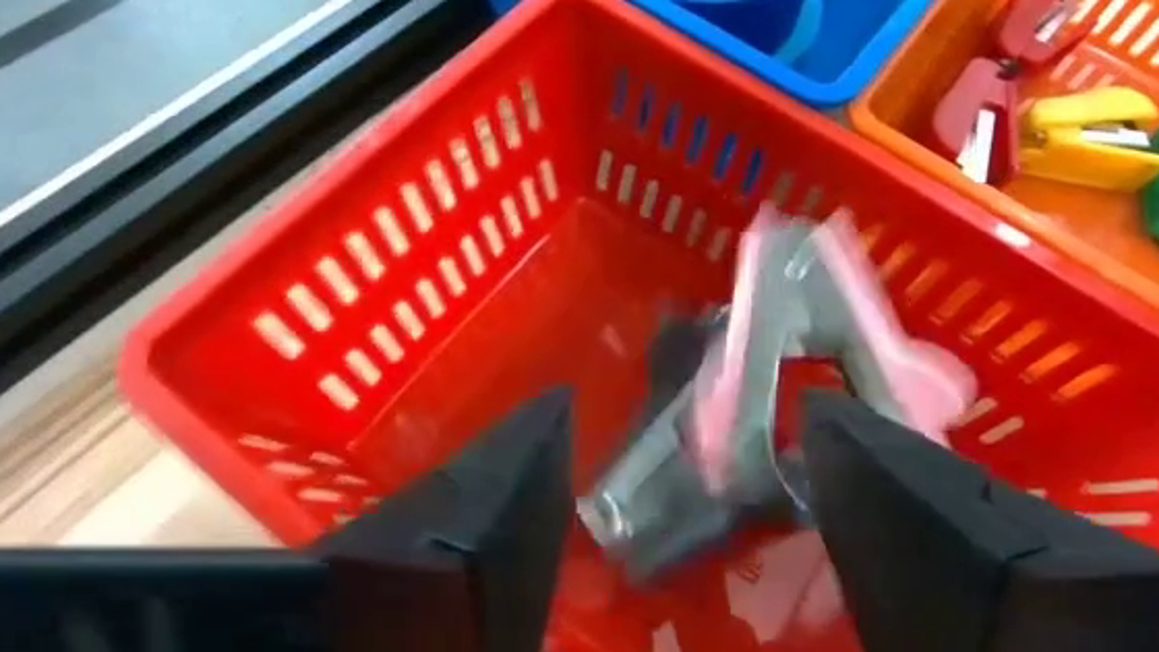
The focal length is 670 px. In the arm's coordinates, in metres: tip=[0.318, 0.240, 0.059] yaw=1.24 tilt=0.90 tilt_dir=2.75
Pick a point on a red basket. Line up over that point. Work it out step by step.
Red basket: pixel (338, 263)
Going straight down, the gripper lands at: (684, 454)
Offset right in the picture: about -0.064 m
Offset up in the picture: about 0.030 m
Picture right, in the arm's axes = (cos(yaw), sin(yaw)) = (cos(1.24), sin(1.24)) = (0.325, 0.946)
Picture up, in the arm's axes = (-sin(yaw), cos(yaw)) = (-0.946, 0.325)
Move = offset right * picture right + offset up * picture up = -0.064 * (0.325, 0.946) + 0.030 * (-0.946, 0.325) = (-0.049, -0.051) m
New position = tip + move = (0.318, 0.240) + (-0.049, -0.051) = (0.269, 0.189) m
Distance to move = sqrt((-0.049)^2 + (-0.051)^2) = 0.071 m
Lined up before moving (within 0.02 m)? 0.071 >= 0.02, so no
